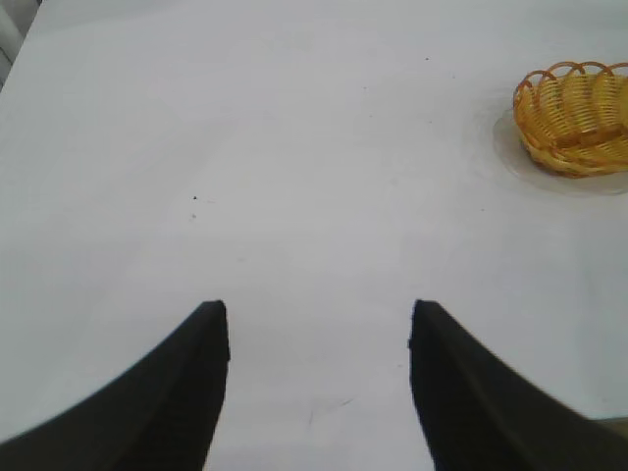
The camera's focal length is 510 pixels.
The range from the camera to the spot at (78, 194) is 0.425 m.
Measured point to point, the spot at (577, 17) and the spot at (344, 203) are 0.380 m apart.
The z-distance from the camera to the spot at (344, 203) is 0.425 m.
